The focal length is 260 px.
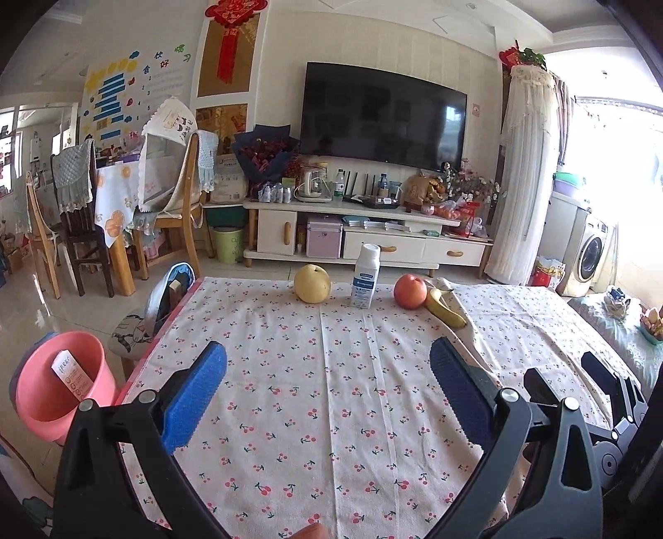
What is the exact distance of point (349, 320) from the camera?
50.5 centimetres

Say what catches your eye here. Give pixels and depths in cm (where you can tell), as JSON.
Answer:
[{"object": "white milk bottle", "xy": [365, 275], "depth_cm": 51.8}, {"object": "yellow pear", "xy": [312, 283], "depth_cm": 52.4}, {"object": "TV cabinet", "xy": [365, 236], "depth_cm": 159.1}, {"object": "white carton", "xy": [71, 373]}, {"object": "banana", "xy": [446, 309], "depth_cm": 50.8}, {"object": "red apple", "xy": [410, 291], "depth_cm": 54.1}]

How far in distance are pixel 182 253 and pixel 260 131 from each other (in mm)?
1099

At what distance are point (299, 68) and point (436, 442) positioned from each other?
2.015 meters

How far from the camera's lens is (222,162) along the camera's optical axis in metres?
1.534

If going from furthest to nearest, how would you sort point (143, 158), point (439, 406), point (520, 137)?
point (520, 137) > point (143, 158) > point (439, 406)

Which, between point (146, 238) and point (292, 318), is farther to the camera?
point (146, 238)

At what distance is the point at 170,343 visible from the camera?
0.378m

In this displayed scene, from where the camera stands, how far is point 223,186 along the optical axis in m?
1.555

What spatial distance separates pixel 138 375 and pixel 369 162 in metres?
1.794

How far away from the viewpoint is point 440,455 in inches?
9.36

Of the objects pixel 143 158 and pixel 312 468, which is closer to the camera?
pixel 312 468

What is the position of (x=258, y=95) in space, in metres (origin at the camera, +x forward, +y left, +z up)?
(1.440, 0.490, 1.236)

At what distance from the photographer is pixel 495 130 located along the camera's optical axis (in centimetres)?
153.8

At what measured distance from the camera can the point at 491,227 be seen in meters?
1.737

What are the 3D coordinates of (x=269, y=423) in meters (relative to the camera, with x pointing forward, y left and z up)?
(0.279, 0.075, -0.197)

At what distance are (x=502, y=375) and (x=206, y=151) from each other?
1.603 m

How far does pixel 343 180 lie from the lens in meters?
1.695
